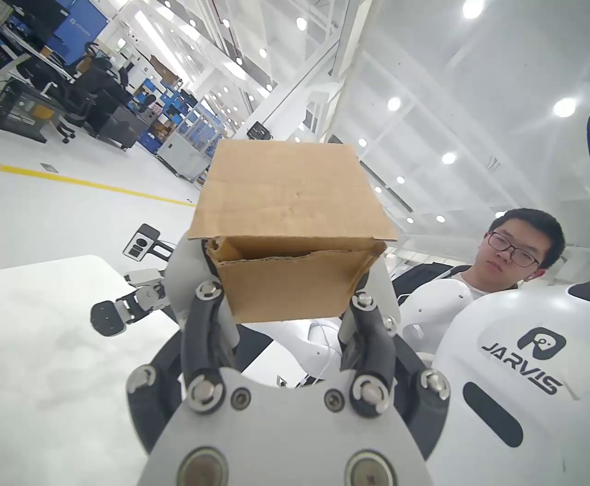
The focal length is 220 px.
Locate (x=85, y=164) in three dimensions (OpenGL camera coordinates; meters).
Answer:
(-2.374, 0.958, -2.435)

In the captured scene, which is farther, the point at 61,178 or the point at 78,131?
the point at 78,131

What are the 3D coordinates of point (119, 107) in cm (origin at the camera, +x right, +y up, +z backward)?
(-270.8, 221.6, -334.1)

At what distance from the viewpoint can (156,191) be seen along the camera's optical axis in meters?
3.599

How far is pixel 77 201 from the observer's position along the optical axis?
1840 millimetres

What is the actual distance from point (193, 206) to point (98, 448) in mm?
4729

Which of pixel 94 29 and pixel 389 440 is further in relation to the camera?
pixel 94 29

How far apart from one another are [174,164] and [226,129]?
1.967m

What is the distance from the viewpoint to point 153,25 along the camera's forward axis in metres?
5.985

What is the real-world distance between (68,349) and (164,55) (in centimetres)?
932.9

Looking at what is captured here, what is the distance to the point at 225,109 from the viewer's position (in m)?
7.195

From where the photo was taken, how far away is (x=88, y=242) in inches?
62.92

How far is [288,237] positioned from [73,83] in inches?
145.81

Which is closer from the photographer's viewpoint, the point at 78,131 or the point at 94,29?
the point at 78,131

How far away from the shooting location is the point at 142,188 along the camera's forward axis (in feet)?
10.660

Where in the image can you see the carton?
(286,216)

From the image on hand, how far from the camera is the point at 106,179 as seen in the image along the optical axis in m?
2.561

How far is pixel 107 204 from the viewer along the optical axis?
218.4 centimetres
